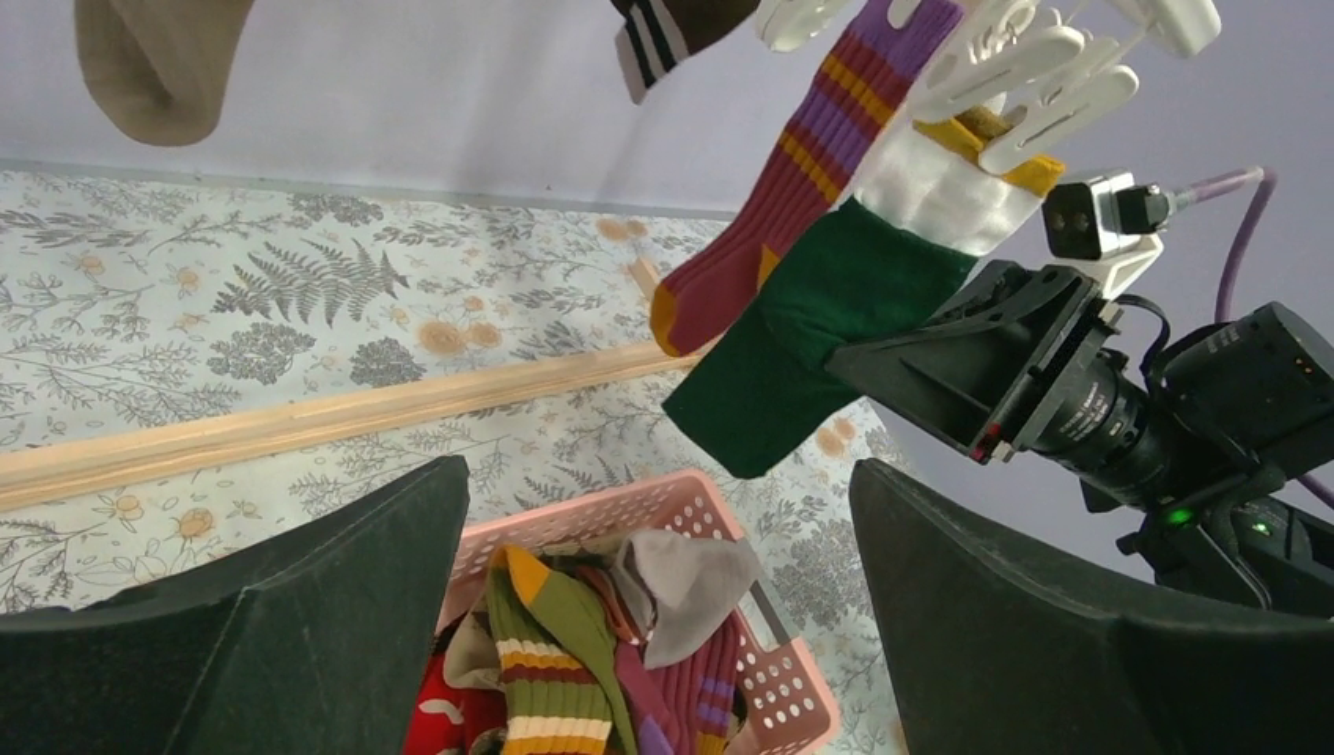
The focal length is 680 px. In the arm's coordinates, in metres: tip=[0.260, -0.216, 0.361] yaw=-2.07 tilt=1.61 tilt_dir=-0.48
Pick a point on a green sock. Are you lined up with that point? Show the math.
Green sock: at (864, 279)
Where the gripper would land if lowered vertically: below the image
Gap right in the image ≈ 0.114 m
Gap up in the image ≈ 0.158 m
Image right, in the arm's axes = (cos(yaw), sin(yaw)) = (cos(-2.07), sin(-2.07)) = (-0.479, -0.878)
Image up, in the arm's axes = (-sin(yaw), cos(yaw)) = (0.878, -0.479)
Move = gap right · image right + gap up · image up = 0.114 · (-0.479, -0.878) + 0.158 · (0.878, -0.479) = (0.084, -0.176) m
Target = tip + move = (0.260, -0.216) + (0.084, -0.176) = (0.344, -0.392) m
Distance to move = √(0.084² + (-0.176)²) = 0.195 m
Lined up (within 0.02 m)? 0.195 ≥ 0.02, so no
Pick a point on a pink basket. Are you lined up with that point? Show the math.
Pink basket: at (674, 502)
Where the gripper would land if lowered vertically: below the image
Gap right in the image ≈ 0.158 m
Gap up in the image ≈ 0.210 m
Image right, in the arm's axes = (cos(yaw), sin(yaw)) = (cos(-2.07), sin(-2.07)) = (-0.479, -0.878)
Image up, in the arm's axes = (-sin(yaw), cos(yaw)) = (0.878, -0.479)
Move = gap right · image right + gap up · image up = 0.158 · (-0.479, -0.878) + 0.210 · (0.878, -0.479) = (0.109, -0.239) m
Target = tip + move = (0.260, -0.216) + (0.109, -0.239) = (0.369, -0.455) m
Distance to move = √(0.109² + (-0.239)²) = 0.263 m
Lined up (within 0.02 m)? 0.263 ≥ 0.02, so no
